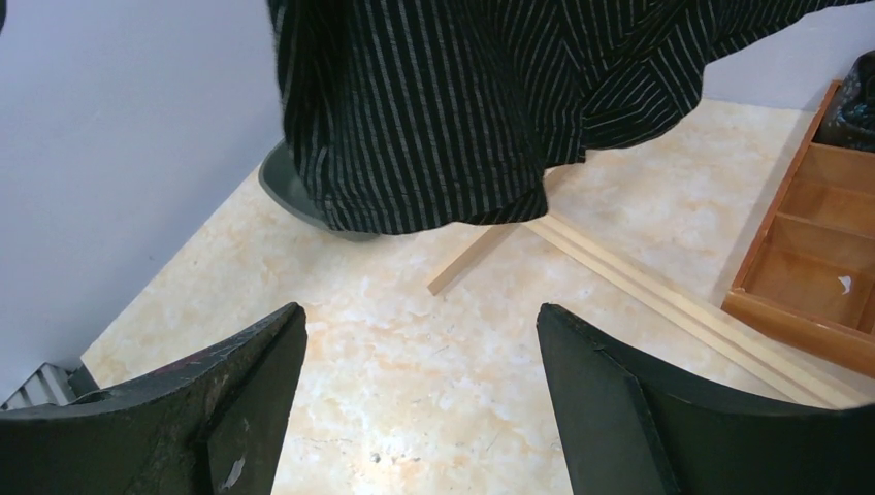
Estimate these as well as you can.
- side offset the wooden compartment tray at 800,294: right by 0.310 m
